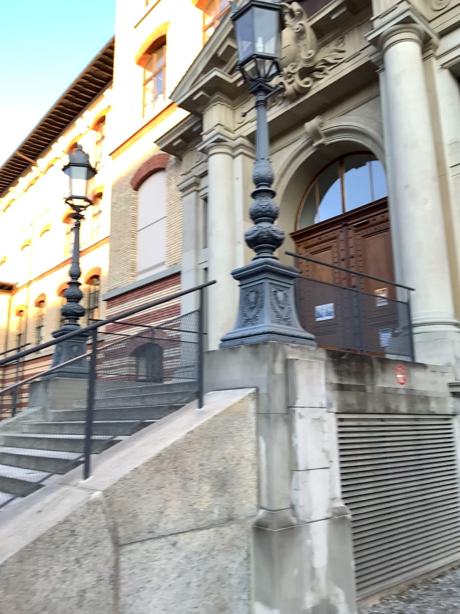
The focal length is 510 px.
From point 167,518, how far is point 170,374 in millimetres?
1055

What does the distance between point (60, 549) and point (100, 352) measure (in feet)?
4.06

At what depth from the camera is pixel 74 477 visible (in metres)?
3.18

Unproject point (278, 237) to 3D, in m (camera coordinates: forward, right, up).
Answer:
(4.78, 0.46, 0.59)

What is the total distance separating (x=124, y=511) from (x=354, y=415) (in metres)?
2.36

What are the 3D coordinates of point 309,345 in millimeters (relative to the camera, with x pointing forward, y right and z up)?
(4328, 681, -382)

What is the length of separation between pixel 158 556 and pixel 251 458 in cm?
100

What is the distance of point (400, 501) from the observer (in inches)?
195

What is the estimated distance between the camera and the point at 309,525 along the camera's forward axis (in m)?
3.80

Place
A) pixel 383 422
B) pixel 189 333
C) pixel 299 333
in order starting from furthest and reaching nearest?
1. pixel 383 422
2. pixel 299 333
3. pixel 189 333

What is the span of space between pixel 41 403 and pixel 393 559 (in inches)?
141

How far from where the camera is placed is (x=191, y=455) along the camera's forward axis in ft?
11.6

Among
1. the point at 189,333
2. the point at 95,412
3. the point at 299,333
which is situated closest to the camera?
the point at 95,412

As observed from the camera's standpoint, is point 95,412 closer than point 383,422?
Yes

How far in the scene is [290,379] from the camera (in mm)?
4031

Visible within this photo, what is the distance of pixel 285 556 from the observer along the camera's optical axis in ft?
11.9

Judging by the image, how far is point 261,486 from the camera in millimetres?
3828

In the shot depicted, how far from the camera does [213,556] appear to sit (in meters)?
3.50

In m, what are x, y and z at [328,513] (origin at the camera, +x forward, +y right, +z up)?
(4.00, 0.78, -1.67)

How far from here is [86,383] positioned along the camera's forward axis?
335cm

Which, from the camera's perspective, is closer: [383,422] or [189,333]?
[189,333]

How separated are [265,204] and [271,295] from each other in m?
0.95
